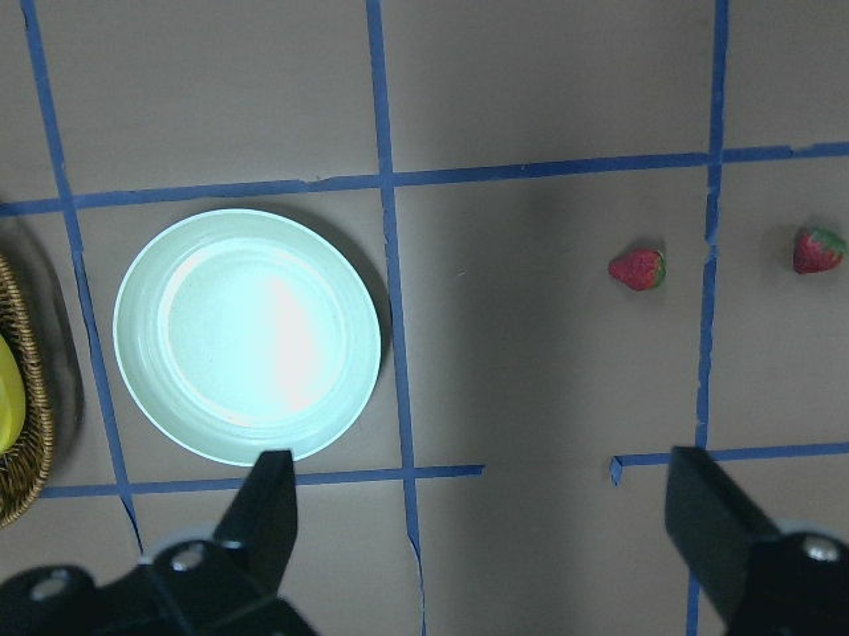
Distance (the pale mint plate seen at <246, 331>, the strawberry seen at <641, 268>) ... 295 mm
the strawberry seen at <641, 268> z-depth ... 440 mm
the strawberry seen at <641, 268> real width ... 39 mm
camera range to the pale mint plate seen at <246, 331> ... 473 mm
